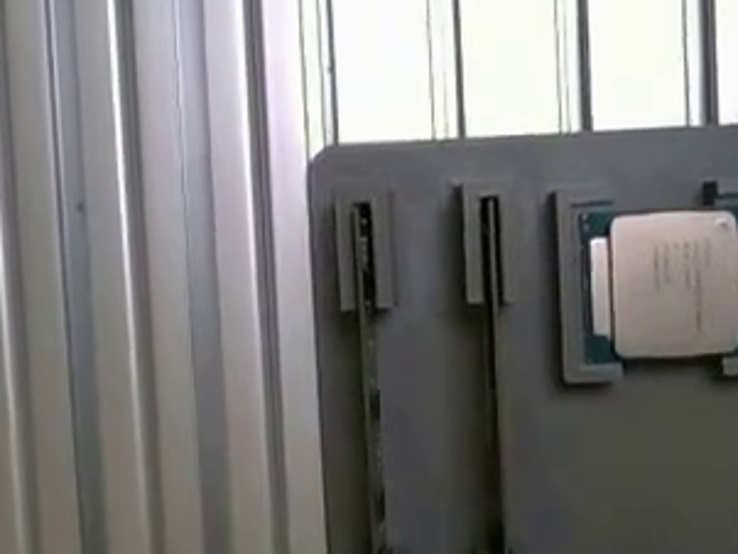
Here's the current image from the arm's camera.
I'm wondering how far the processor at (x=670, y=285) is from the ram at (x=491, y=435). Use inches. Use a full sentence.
A straight line from the ram at (x=491, y=435) to the processor at (x=670, y=285) would be 3 inches long.
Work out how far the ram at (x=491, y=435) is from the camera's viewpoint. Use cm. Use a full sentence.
The distance between the lens and the ram at (x=491, y=435) is 29 centimetres.
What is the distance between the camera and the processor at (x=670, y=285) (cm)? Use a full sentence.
The processor at (x=670, y=285) sits 28 centimetres from the camera.
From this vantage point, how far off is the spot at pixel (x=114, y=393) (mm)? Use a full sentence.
Along the camera's viewing axis, the spot at pixel (x=114, y=393) is 304 millimetres out.
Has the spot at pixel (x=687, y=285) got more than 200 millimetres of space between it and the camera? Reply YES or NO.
YES
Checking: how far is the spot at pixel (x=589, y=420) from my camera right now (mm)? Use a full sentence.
The spot at pixel (x=589, y=420) has a depth from the camera of 295 millimetres.
